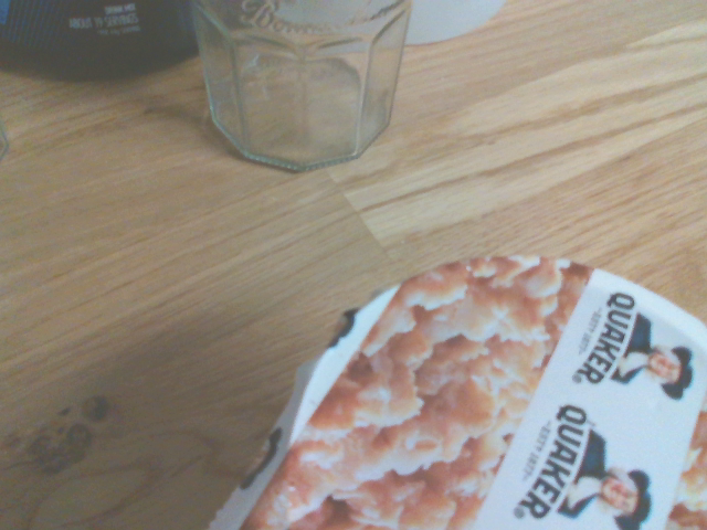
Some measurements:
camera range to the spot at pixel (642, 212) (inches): 10.9
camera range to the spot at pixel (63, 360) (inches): 8.5
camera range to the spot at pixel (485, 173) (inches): 11.0
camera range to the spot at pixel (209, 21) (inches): 8.6
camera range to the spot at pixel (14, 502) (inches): 7.5
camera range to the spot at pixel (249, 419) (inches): 8.3
